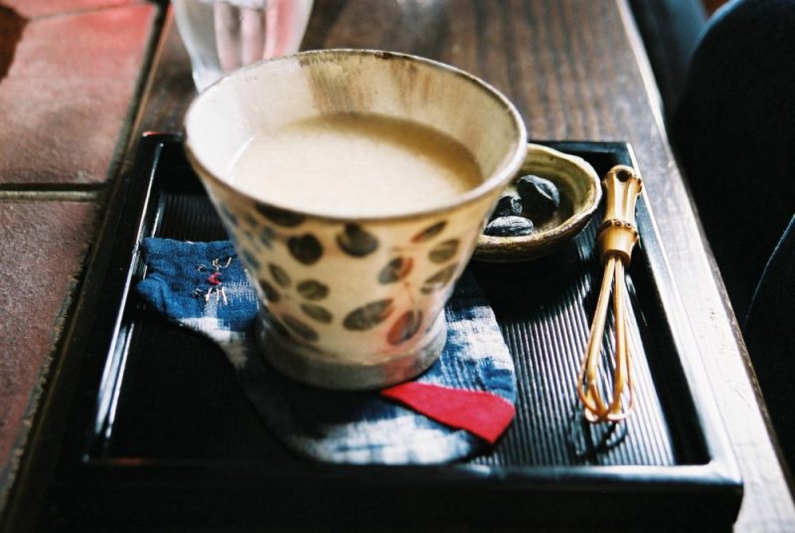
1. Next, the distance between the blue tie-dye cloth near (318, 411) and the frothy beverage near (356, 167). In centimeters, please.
The frothy beverage near (356, 167) lies at a distance from the blue tie-dye cloth near (318, 411) of about 8.7 cm.
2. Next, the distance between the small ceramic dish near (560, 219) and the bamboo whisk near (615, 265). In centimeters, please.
The bamboo whisk near (615, 265) lies at a distance from the small ceramic dish near (560, 219) of about 4.1 cm.
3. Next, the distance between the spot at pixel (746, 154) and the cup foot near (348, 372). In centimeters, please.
The cup foot near (348, 372) lies at a distance from the spot at pixel (746, 154) of about 34.5 cm.
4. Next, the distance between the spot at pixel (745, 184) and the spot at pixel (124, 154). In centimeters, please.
The spot at pixel (124, 154) lies at a distance from the spot at pixel (745, 184) of about 34.3 cm.
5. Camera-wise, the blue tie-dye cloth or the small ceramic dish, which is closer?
Between the blue tie-dye cloth and the small ceramic dish, the one closer to the camera is the blue tie-dye cloth.
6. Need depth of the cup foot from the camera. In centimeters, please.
Measured from the camera, the cup foot is 40.3 cm away.
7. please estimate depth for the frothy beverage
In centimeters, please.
The camera sees the frothy beverage at a depth of 41.5 cm.
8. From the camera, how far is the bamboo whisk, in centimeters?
The camera's distance to the bamboo whisk comes out to 46.1 cm.
